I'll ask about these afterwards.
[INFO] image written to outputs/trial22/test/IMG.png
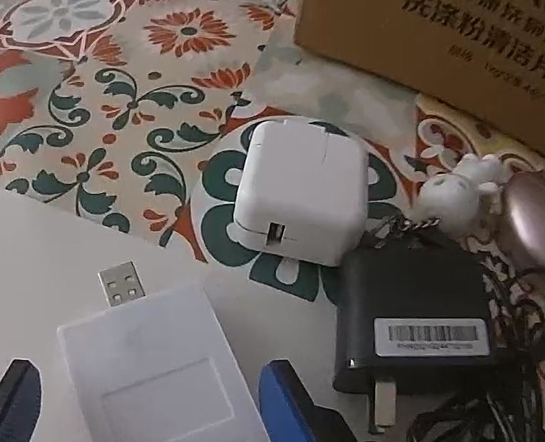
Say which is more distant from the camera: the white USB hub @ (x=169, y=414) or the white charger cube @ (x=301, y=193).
the white charger cube

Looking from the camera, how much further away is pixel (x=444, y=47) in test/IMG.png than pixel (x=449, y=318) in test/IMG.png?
~8.1 centimeters

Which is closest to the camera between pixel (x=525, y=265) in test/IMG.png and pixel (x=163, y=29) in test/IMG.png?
pixel (x=525, y=265) in test/IMG.png

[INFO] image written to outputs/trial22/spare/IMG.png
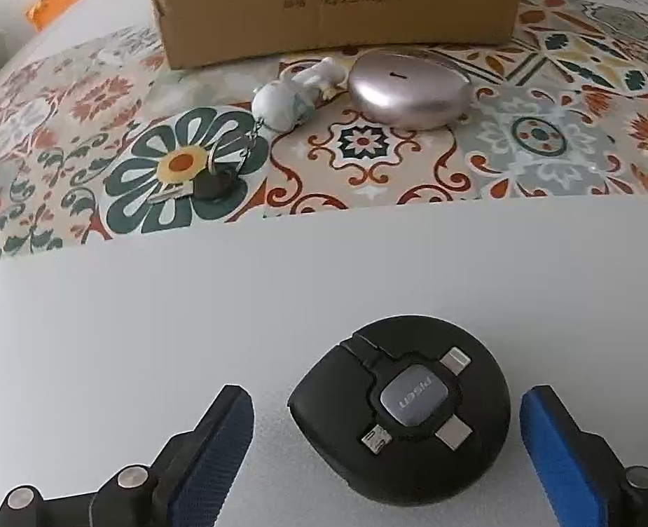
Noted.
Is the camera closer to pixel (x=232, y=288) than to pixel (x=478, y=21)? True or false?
true

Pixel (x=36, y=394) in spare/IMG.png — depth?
~14.4 centimeters

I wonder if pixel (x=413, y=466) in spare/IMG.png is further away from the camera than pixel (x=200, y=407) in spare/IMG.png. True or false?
false

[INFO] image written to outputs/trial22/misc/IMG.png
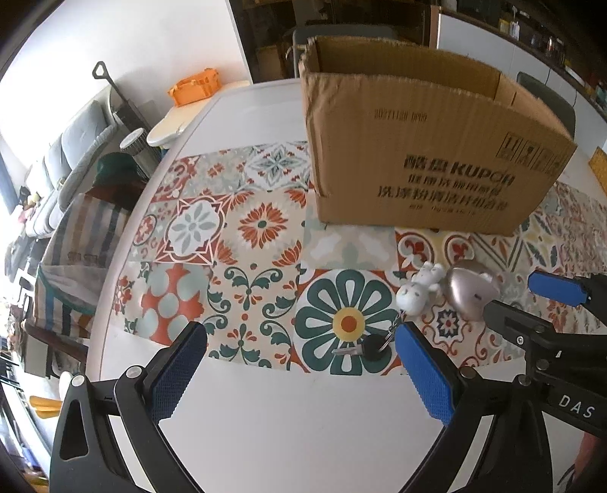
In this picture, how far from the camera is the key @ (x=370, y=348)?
~17.4 centimeters

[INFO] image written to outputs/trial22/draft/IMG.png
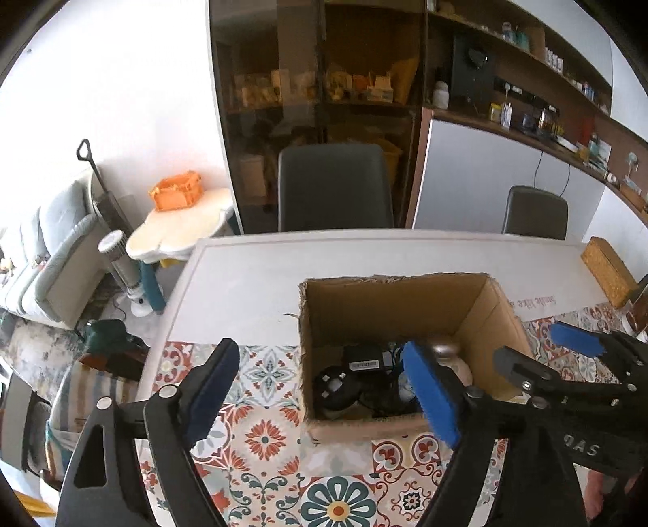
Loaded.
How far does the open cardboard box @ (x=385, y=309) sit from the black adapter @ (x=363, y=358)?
~7.3 centimeters

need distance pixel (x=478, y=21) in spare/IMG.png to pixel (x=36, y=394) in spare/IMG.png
~31.8 centimeters

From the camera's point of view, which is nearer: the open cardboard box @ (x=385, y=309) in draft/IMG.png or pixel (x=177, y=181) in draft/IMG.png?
the open cardboard box @ (x=385, y=309) in draft/IMG.png

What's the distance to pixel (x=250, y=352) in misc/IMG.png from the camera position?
~18.7 centimeters

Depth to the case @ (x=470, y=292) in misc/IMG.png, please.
~15.5 centimeters

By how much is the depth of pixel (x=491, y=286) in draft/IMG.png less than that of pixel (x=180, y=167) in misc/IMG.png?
7.4 centimeters

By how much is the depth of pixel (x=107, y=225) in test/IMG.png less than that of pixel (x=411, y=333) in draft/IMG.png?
17.5 centimeters

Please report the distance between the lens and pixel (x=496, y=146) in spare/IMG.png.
~19.4 centimeters

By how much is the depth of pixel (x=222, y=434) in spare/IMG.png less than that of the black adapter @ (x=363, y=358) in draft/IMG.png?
21.1 centimeters

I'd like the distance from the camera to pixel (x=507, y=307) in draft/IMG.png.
~22.7 centimeters

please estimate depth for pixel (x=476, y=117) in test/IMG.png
~23.6 centimeters

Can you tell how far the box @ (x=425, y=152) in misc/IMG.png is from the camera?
~13.5 centimeters

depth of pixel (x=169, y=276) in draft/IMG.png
~134.0 centimeters

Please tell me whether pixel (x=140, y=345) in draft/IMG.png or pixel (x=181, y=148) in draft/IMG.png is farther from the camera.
pixel (x=181, y=148) in draft/IMG.png

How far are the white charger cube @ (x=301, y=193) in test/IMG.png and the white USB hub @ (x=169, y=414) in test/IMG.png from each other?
~7.9 centimeters

